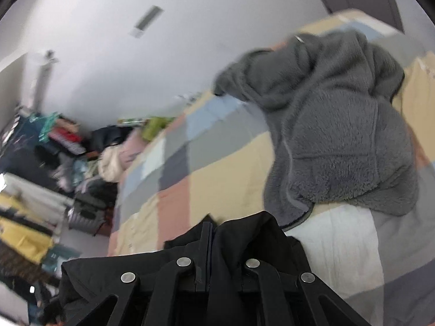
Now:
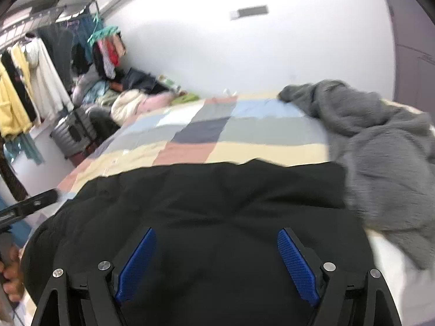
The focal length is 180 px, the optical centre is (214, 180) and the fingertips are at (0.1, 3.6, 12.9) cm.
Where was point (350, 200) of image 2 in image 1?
[294, 194]
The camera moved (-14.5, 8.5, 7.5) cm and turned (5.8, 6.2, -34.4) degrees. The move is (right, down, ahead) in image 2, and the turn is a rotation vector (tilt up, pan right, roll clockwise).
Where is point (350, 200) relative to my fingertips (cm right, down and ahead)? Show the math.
Match in image 1: (294, 194)
Lens distortion: too large to triangulate
Depth: about 22.0 cm
Right of the camera: about 21.0 cm
Down from the camera: about 3.1 cm
Offset = (right, down, depth) - fingertips = (21.0, 3.1, 22.0) - (0.1, 3.6, 12.9) = (20.9, -0.5, 9.1) cm
Between the fingers? no
